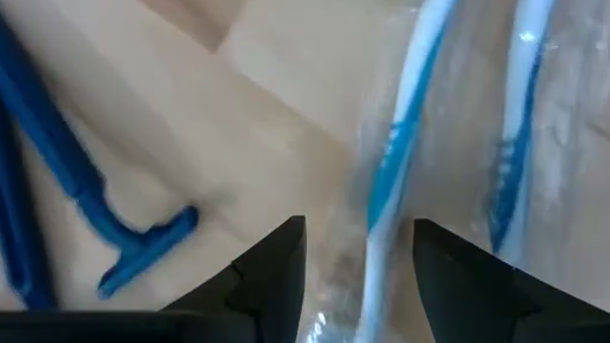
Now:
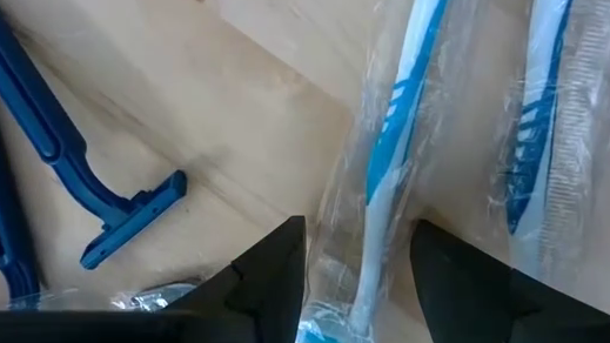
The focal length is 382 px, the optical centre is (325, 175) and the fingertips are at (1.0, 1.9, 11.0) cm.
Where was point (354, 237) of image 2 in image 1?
[356, 265]
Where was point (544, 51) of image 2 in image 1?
[519, 93]
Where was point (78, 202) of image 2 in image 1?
[97, 236]
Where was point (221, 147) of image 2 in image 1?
[231, 184]
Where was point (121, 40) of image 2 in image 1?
[141, 86]
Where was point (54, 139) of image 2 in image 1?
[77, 177]
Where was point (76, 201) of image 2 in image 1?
[96, 235]
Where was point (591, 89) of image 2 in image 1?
[561, 127]
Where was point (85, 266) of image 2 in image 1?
[100, 295]
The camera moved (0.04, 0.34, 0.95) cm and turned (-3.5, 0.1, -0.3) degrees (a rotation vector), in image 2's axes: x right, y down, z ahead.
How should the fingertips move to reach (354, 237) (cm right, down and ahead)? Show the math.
Same point in image 1: (356, 265)
Lens distortion: small
Without the rotation = (356, 265) rotated by (3.5, -0.1, 0.3) degrees = (355, 241)
Shift in y = 241 - 237 = 4 px, too small to triangulate
Depth: about 10.9 cm
Right of the camera = (x - centre x) * depth / focal length = (354 - 325) * 10.9 / 382 = 0.8 cm
Down from the camera = (y - centre y) * depth / focal length = (237 - 175) * 10.9 / 382 = 1.8 cm
Offset = (right, down, depth) - fingertips = (0.8, 1.8, 10.9) - (1.0, 1.9, 11.0) = (-0.2, -0.1, -0.1) cm
Is that point where the fingertips would close? yes
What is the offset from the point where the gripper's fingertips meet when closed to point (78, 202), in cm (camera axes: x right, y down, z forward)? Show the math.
Same point in image 1: (97, 236)
Lens distortion: small
Without the rotation = (97, 236) rotated by (3.5, -0.1, 0.3) degrees = (98, 211)
Shift in x = 98 - 78 = 20 px
Pixels from centre = 98 - 325 = -227 px
Depth = (focal length * move right - pixels from centre * move ahead) / shift = (382 * 0.04 - (-227) * 0.95) / 20 = (15.28 - (-215.65)) / 20 = 230.93 / 20 = 11.5 cm
Right of the camera = (x - centre x) * depth / focal length = (78 - 325) * 11.5 / 382 = -7.4 cm
Down from the camera = (y - centre y) * depth / focal length = (202 - 175) * 11.5 / 382 = 0.8 cm
Offset = (right, down, depth) - fingertips = (-7.4, 0.8, 11.5) - (1.0, 1.9, 11.0) = (-8.4, -1.1, 0.5) cm
Is that point where the fingertips would close? no
